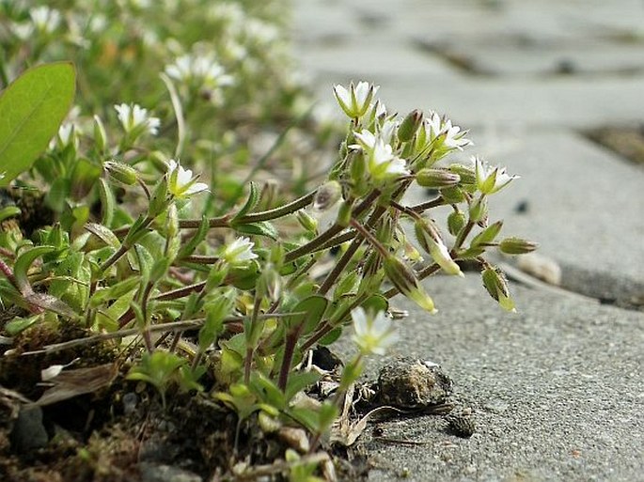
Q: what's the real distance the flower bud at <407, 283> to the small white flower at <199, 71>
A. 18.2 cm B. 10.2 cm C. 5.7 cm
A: B
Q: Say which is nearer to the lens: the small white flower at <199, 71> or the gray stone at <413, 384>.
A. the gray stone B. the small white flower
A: A
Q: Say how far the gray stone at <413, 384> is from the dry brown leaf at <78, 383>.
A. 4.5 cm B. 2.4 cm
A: A
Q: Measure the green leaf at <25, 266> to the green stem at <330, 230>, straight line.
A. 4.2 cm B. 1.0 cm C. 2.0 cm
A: A
